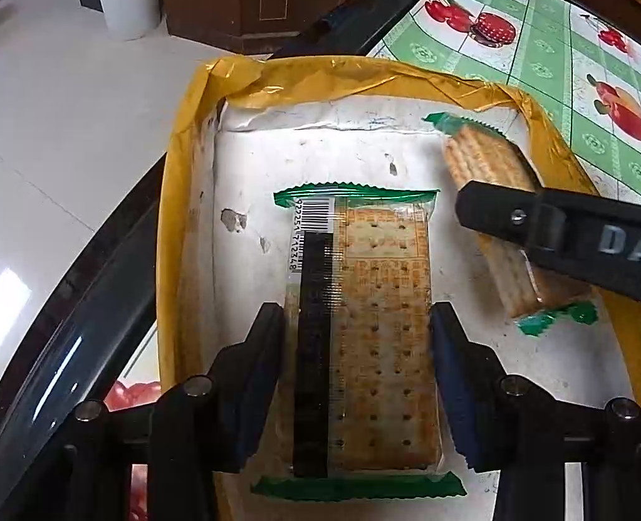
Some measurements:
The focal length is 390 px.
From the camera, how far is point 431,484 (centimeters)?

Depth: 10 centimeters.

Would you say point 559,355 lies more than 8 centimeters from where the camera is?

yes

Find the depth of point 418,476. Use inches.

Maybe 4 inches.

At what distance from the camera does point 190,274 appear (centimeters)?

12 centimeters.

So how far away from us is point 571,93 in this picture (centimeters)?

It's roughly 26 centimeters from the lens.

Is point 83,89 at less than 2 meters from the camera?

yes

